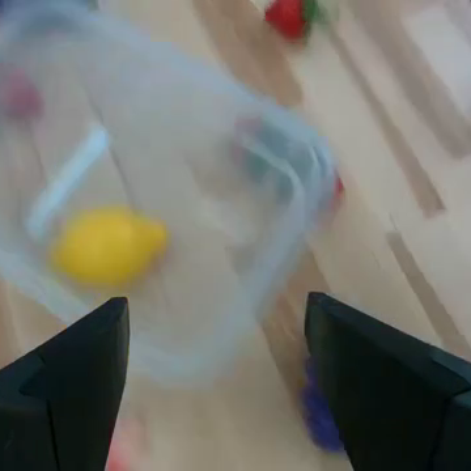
Would the yellow toy lemon sit on the right once the photo is rotated through 180 degrees? Yes
Hit the yellow toy lemon sideways toward the nearest side edge of the frame. Which way is that, right or left? Left
